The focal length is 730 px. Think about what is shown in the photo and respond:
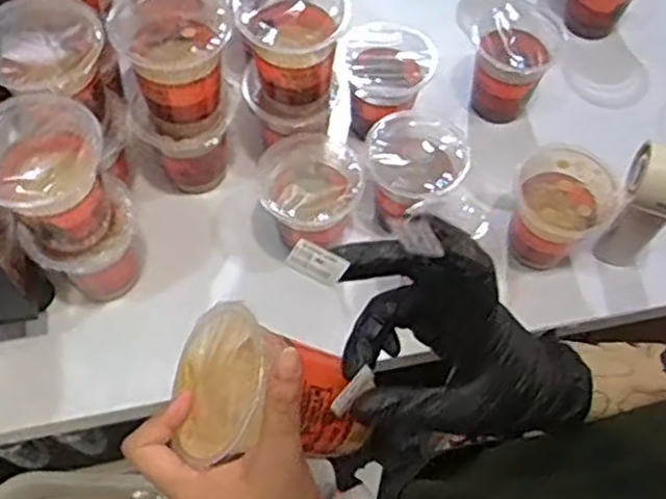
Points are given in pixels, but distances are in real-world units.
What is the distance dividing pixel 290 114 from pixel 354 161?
2.98 inches

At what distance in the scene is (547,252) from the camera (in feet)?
2.32

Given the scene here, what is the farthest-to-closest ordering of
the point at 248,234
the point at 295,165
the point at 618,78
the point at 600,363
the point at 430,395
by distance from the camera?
the point at 618,78 → the point at 248,234 → the point at 295,165 → the point at 600,363 → the point at 430,395

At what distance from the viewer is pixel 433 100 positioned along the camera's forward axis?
767 mm

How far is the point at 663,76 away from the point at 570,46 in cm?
11.2

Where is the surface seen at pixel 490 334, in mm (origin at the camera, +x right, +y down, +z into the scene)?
(88, 47, 408)

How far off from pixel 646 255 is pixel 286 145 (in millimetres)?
355

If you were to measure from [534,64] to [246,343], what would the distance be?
0.42m

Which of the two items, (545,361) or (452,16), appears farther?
(452,16)

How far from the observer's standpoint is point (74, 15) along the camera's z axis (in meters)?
0.56

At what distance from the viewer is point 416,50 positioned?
0.68 m

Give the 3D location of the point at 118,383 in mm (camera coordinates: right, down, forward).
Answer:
(-187, 116, 644)

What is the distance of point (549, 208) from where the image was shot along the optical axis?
61.8 cm

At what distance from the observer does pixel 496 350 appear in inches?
15.98

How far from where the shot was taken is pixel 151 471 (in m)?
0.41

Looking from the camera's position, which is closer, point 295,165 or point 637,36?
point 295,165

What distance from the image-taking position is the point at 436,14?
85.5 centimetres

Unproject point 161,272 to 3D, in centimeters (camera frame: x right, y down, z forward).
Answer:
(-16.0, 2.2, 69.1)

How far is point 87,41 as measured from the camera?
0.54 m

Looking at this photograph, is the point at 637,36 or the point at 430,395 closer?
the point at 430,395

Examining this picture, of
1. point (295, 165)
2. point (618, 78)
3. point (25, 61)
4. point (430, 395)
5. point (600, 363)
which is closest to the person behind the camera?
point (430, 395)

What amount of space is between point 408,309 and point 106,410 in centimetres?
33.4

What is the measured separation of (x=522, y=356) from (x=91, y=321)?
410 millimetres
